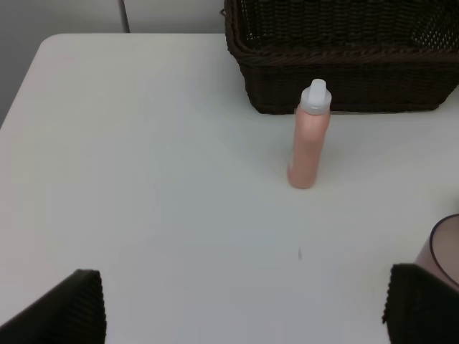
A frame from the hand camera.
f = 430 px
What would it take, sideways and vertically, for the arm to point at the dark brown basket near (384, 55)? [cm] Digits only. Use signs: + is right and down.
=> +15.6, -1.1
Going 70cm along the direction the fingers point: short of the pink bottle near (313, 110) still? Return a boolean.
=> False
how much distance between gripper fingers and the mauve cup
[cm] Digits only.
=> 20.9
Would the gripper still be short of the dark brown basket after advancing 80cm in the direction it points? Return a boolean.
=> False
